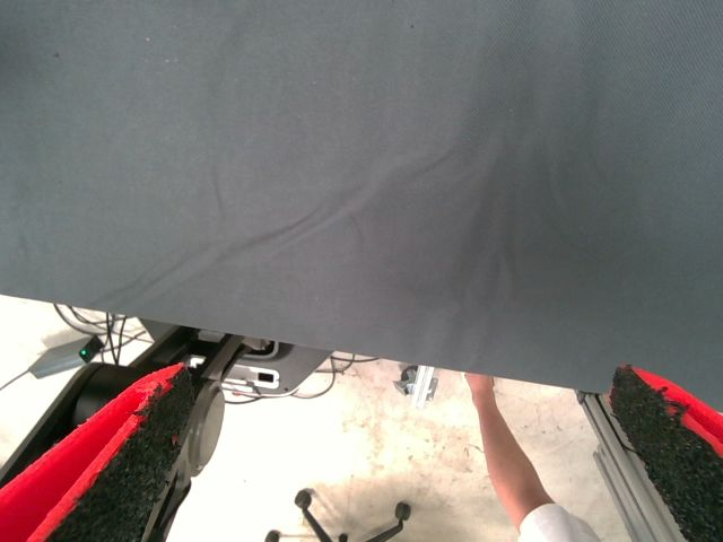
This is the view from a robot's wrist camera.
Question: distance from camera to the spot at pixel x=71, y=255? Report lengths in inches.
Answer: roughly 10.2 in

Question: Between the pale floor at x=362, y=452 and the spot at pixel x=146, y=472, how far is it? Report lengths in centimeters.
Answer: roughly 176.3 cm

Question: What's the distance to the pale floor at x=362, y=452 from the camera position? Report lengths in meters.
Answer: roughly 1.714 m

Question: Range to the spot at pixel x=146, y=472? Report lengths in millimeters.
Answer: roughly 76 mm

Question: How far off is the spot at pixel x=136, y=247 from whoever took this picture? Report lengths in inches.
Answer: roughly 10.0 in

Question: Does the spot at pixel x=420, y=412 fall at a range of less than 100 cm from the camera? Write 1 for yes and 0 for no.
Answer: 0

